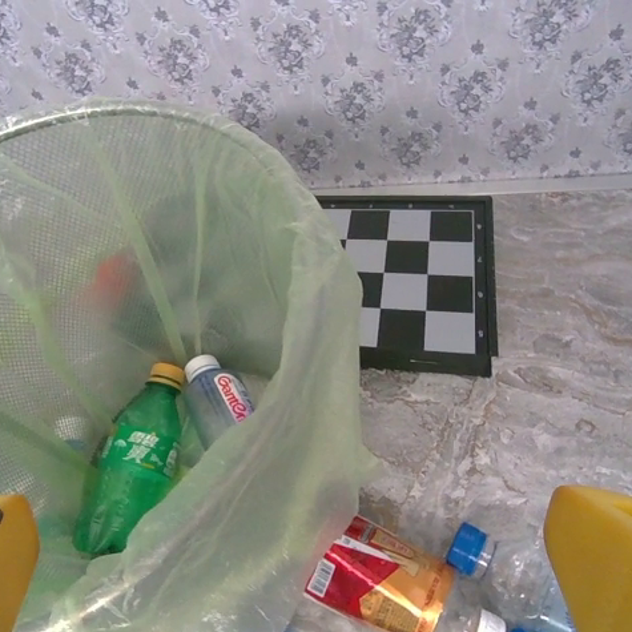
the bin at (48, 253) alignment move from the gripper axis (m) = left 0.157 / down 0.034
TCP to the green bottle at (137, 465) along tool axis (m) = 0.253
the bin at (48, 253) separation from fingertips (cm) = 30.5
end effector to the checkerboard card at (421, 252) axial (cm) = 40.2
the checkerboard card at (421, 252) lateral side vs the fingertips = right
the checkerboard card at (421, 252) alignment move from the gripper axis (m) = right 0.129 / down 0.080
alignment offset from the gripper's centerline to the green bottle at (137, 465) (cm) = left 11.7 / down 20.7
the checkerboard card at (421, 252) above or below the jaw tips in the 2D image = above
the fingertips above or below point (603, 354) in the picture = below
